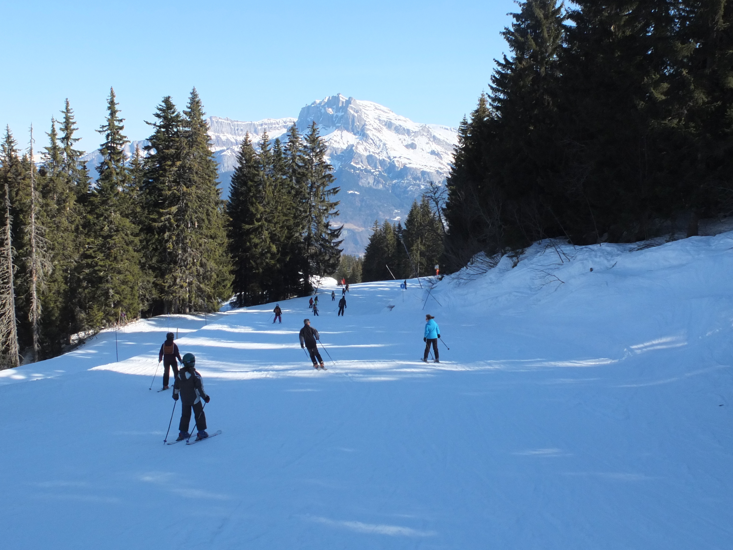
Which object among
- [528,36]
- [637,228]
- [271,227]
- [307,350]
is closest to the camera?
[307,350]

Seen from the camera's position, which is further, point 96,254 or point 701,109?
point 96,254

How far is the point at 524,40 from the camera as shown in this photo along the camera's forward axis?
3205cm

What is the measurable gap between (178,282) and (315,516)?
33.7 m

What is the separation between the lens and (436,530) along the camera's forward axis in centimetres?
559

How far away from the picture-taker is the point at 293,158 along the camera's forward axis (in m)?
50.2

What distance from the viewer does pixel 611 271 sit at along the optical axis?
70.8 ft

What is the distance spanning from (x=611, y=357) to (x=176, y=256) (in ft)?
103

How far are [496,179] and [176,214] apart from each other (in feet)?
75.9

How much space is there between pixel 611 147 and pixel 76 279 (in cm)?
3555

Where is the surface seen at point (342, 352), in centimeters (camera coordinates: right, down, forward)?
(-103, 317, 2022)

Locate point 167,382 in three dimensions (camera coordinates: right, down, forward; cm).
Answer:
(-584, 314, 1415)

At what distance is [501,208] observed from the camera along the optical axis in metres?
33.5

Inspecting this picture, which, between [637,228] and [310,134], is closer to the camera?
[637,228]

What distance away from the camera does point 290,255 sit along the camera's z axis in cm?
4698

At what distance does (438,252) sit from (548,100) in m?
43.1

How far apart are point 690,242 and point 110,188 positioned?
1311 inches

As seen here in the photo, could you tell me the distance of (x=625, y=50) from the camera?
23.0 m

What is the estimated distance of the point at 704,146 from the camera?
19091mm

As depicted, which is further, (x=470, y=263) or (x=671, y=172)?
(x=470, y=263)

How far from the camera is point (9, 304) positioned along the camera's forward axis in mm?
28728

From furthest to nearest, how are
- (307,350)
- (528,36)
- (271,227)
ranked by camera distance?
(271,227) > (528,36) > (307,350)

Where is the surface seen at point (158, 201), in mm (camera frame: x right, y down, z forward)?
(-15960, -5615, 37665)
